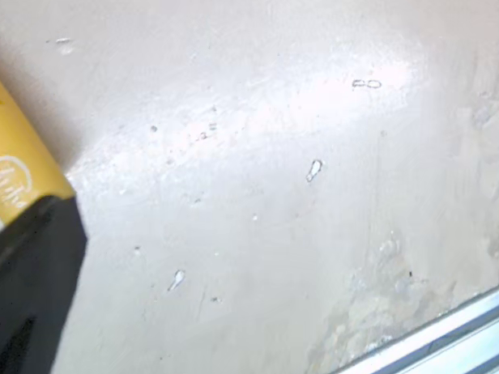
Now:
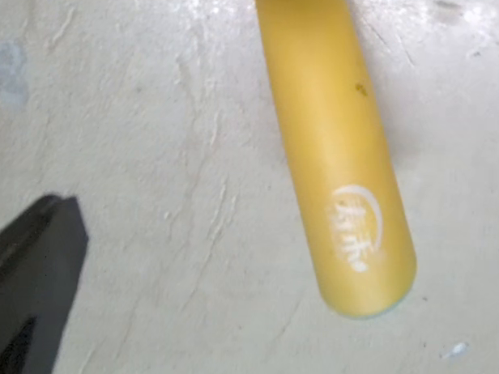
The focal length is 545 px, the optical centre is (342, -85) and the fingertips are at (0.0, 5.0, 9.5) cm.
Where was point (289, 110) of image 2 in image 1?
out of view
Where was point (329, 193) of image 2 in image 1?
out of view
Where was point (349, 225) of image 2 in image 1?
[6, 181]
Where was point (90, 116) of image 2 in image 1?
out of view
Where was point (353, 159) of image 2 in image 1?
[1, 142]
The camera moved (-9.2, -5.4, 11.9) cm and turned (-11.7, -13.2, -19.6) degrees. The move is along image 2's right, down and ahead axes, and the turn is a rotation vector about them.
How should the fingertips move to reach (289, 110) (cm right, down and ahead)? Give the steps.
Same point in image 1: out of view, so can't triangulate
Estimated depth ≈ 11.7 cm
Right of the camera ≈ -1.1 cm
Down from the camera ≈ 3.9 cm
From the fingertips = (right, down, depth) − fingertips = (-1.1, 3.9, 11.7) − (0.0, 5.0, 9.5) = (-1.1, -1.1, 2.2) cm
Between the fingers? no
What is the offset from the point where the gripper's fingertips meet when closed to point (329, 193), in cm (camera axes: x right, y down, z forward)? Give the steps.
Same point in image 1: out of view, so can't triangulate
Estimated depth ≈ 11.9 cm
Right of the camera ≈ -0.3 cm
Down from the camera ≈ 5.7 cm
From the fingertips = (right, down, depth) − fingertips = (-0.3, 5.7, 11.9) − (0.0, 5.0, 9.5) = (-0.3, 0.7, 2.4) cm
Between the fingers? no
